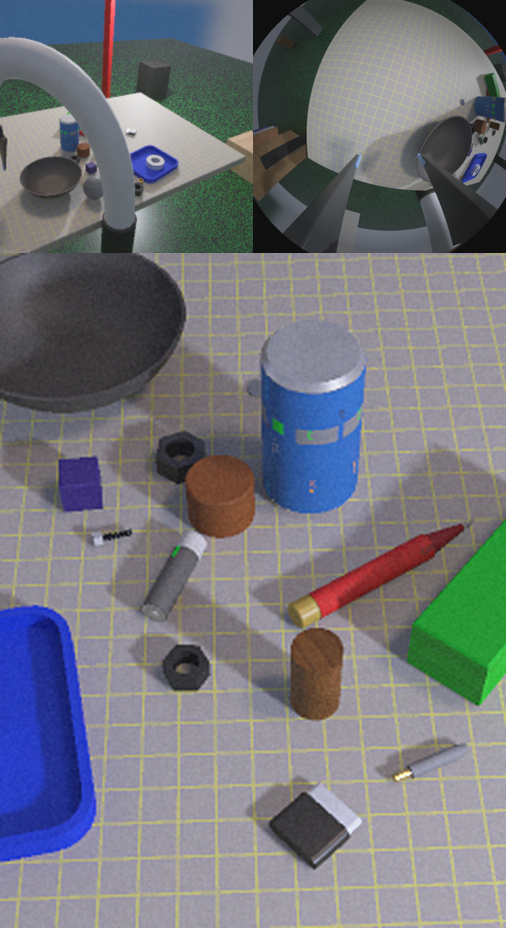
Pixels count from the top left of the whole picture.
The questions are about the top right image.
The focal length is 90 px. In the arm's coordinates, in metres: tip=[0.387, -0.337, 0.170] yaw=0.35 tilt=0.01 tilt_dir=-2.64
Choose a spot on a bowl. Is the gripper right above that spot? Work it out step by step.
Bowl: at (446, 145)
Going straight down, the gripper lands at: (386, 130)
Error right in the image ≈ 0.170 m
Error up in the image ≈ -0.041 m
Image right, in the arm's axes = (cos(yaw), sin(yaw)) = (cos(0.35), sin(0.35)) = (0.939, 0.343)
Image up, in the arm's axes = (-sin(yaw), cos(yaw)) = (-0.343, 0.939)
Move = error right * image right + error up * image up = 0.170 * (0.939, 0.343) + (-0.041) * (-0.343, 0.939) = (0.174, 0.020) m
New position = tip + move = (0.387, -0.337) + (0.174, 0.020) = (0.561, -0.317) m
Distance to move = sqrt(0.174^2 + 0.020^2) = 0.175 m
Lined up (within 0.02 m)? 0.175 >= 0.02, so no
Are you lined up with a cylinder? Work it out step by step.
Cylinder: at (479, 126)
Going straight down, the gripper lands at: (386, 130)
Error right in the image ≈ 0.302 m
Error up in the image ≈ 0.019 m
Image right, in the arm's axes = (cos(yaw), sin(yaw)) = (cos(0.35), sin(0.35)) = (0.939, 0.343)
Image up, in the arm's axes = (-sin(yaw), cos(yaw)) = (-0.343, 0.939)
Move = error right * image right + error up * image up = 0.302 * (0.939, 0.343) + 0.019 * (-0.343, 0.939) = (0.277, 0.121) m
New position = tip + move = (0.387, -0.337) + (0.277, 0.121) = (0.664, -0.216) m
Distance to move = sqrt(0.277^2 + 0.121^2) = 0.302 m
Lined up (within 0.02 m)? 0.302 >= 0.02, so no
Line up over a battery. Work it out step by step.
Battery: at (480, 138)
Going straight down, the gripper lands at: (386, 130)
Error right in the image ≈ 0.361 m
Error up in the image ≈ -0.033 m
Image right, in the arm's axes = (cos(yaw), sin(yaw)) = (cos(0.35), sin(0.35)) = (0.939, 0.343)
Image up, in the arm's axes = (-sin(yaw), cos(yaw)) = (-0.343, 0.939)
Move = error right * image right + error up * image up = 0.361 * (0.939, 0.343) + (-0.033) * (-0.343, 0.939) = (0.350, 0.093) m
New position = tip + move = (0.387, -0.337) + (0.350, 0.093) = (0.737, -0.244) m
Distance to move = sqrt(0.350^2 + 0.093^2) = 0.362 m
Lined up before the move (within 0.02 m)? 0.362 >= 0.02, so no
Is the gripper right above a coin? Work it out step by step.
Coin: at (462, 101)
Going straight down, the gripper lands at: (386, 130)
Error right in the image ≈ 0.216 m
Error up in the image ≈ 0.082 m
Image right, in the arm's axes = (cos(yaw), sin(yaw)) = (cos(0.35), sin(0.35)) = (0.939, 0.343)
Image up, in the arm's axes = (-sin(yaw), cos(yaw)) = (-0.343, 0.939)
Move = error right * image right + error up * image up = 0.216 * (0.939, 0.343) + 0.082 * (-0.343, 0.939) = (0.175, 0.151) m
New position = tip + move = (0.387, -0.337) + (0.175, 0.151) = (0.562, -0.186) m
Distance to move = sqrt(0.175^2 + 0.151^2) = 0.231 m
Lined up (within 0.02 m)? 0.231 >= 0.02, so no
